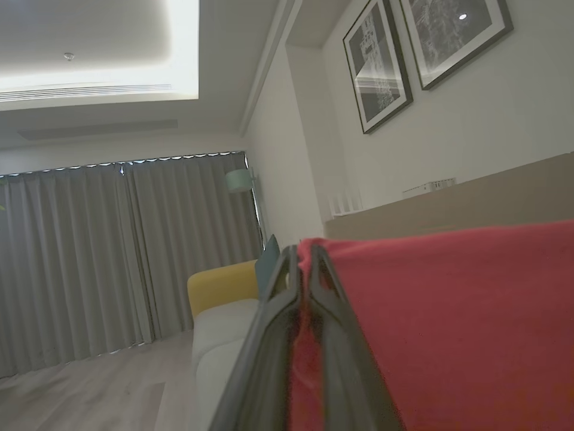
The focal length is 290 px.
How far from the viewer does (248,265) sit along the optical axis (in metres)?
2.86

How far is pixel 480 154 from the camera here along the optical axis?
1138 mm

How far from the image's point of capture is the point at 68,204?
332.1cm

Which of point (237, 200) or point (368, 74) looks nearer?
point (368, 74)

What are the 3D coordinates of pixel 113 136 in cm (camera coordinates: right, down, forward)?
(-203.6, -92.3, 353.7)

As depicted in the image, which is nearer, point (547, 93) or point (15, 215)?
point (547, 93)

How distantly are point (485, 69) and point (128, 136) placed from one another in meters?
3.67

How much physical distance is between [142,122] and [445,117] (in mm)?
3185

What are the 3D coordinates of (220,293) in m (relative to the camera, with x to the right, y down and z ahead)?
(-0.613, 0.723, 2.703)

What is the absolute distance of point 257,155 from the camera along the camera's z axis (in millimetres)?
3469

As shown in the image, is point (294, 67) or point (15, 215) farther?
point (15, 215)

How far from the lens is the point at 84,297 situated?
3.21m

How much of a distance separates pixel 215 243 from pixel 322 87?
233.1 cm

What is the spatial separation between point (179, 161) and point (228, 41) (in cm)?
183.0

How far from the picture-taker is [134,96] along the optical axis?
2.96 m

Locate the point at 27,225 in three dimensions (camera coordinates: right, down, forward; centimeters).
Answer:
(-277.9, 11.2, 317.6)

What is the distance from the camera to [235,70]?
8.948 ft

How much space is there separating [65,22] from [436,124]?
2.61 meters

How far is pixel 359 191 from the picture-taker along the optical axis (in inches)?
79.49

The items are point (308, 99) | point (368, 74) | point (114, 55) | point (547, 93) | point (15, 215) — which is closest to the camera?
point (547, 93)

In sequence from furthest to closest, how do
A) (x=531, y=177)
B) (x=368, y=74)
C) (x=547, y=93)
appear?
(x=368, y=74), (x=547, y=93), (x=531, y=177)

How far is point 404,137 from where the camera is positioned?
1.54 meters

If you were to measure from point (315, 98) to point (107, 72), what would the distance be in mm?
1995
